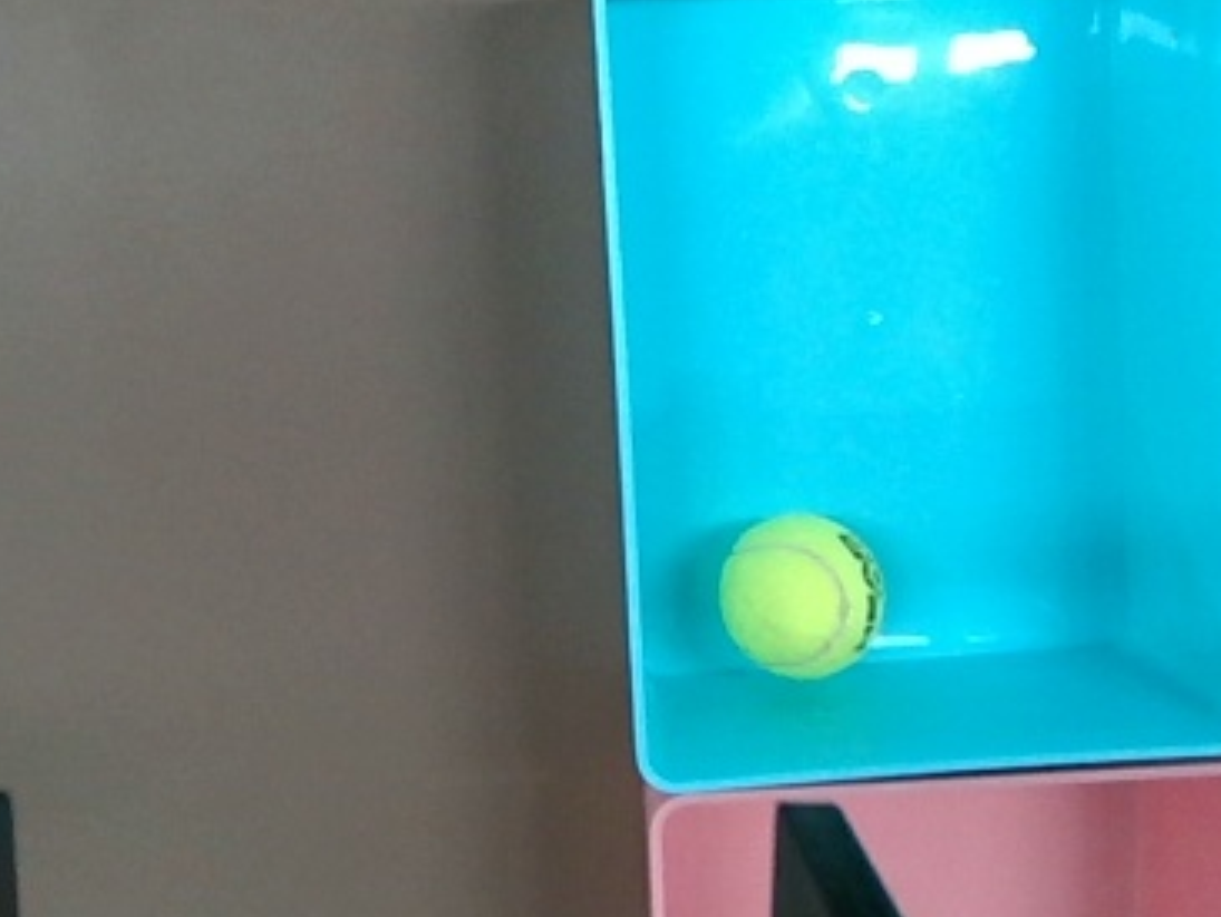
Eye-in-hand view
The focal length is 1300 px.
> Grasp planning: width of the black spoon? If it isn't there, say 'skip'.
skip
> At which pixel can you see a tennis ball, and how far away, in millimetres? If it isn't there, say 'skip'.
column 804, row 594, 512 millimetres
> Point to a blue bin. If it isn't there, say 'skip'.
column 1185, row 289
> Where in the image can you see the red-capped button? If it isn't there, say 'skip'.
skip
